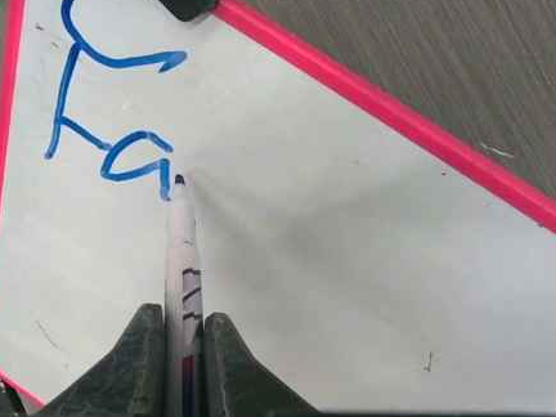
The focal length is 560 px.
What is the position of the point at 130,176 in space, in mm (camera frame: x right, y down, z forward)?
(-54, -12, 200)

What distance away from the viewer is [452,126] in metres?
0.407

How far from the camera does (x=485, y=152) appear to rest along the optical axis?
408 mm

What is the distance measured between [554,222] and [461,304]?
38 millimetres

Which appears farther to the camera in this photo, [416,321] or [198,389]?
[416,321]

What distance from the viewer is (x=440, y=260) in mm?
174

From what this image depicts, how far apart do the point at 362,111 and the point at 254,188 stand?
4.5 cm

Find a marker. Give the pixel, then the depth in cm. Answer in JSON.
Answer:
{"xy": [183, 249], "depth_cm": 15.1}

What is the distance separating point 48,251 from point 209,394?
0.173m

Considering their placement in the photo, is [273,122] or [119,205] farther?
[119,205]

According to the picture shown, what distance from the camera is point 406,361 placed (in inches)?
7.93

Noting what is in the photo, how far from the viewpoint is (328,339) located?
0.685ft

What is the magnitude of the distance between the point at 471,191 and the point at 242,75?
2.78 inches

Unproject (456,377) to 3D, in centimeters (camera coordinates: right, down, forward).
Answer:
(6.0, 5.8, 19.7)

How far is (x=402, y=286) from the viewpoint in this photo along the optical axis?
184 millimetres

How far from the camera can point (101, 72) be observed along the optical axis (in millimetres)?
180

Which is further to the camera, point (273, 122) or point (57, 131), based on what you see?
point (57, 131)

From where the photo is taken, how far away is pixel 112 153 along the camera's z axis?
0.647ft
